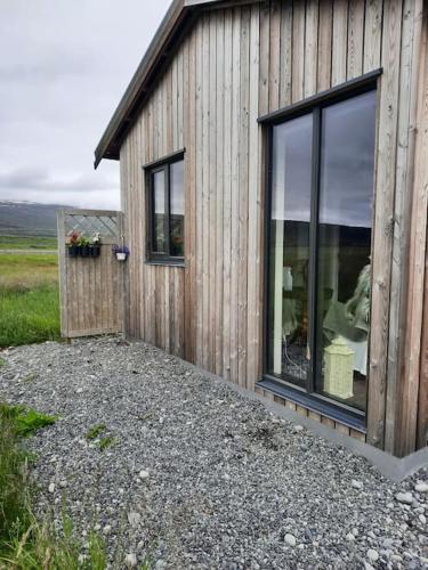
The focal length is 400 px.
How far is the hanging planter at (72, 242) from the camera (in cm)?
556.2
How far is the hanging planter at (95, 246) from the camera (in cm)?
573.4
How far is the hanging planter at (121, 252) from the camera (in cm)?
580.1
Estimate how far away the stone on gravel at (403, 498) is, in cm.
207.4
